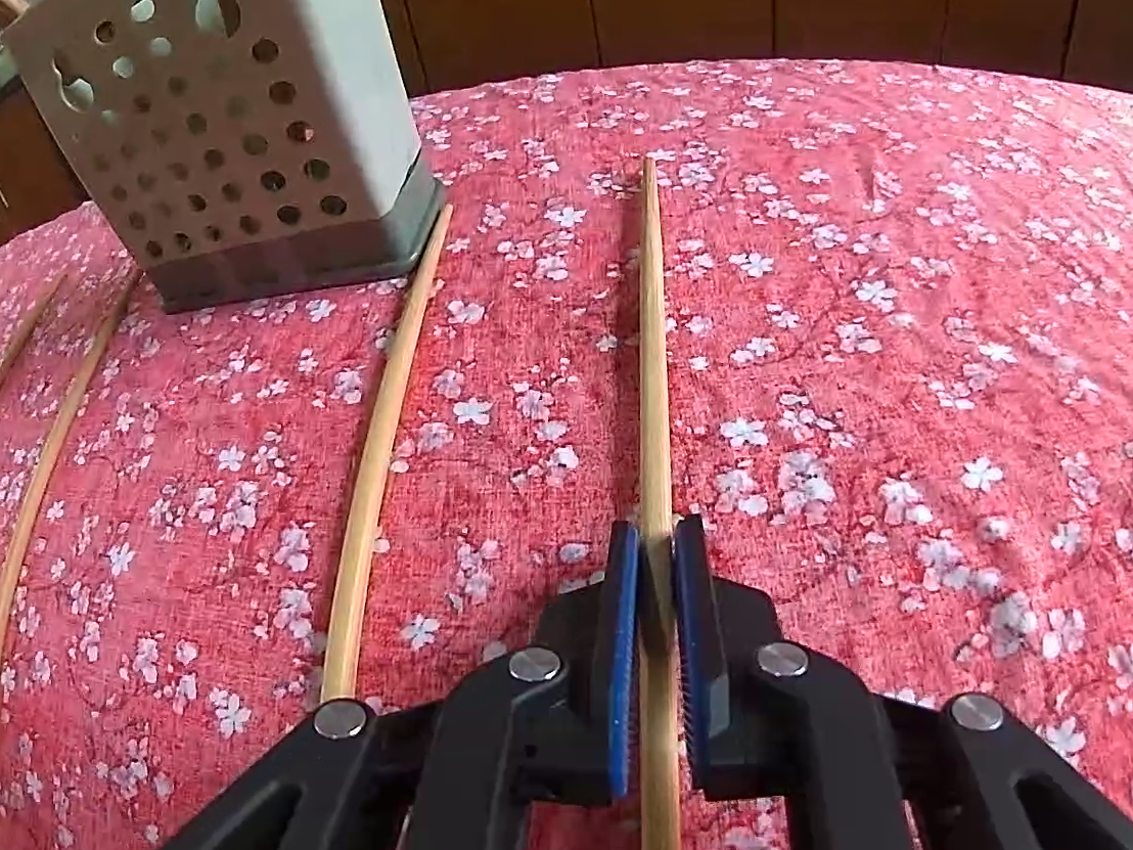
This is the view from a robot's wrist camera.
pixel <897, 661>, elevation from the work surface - 0.0 inches
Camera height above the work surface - 4.8 inches
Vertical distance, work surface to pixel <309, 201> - 1.3 inches
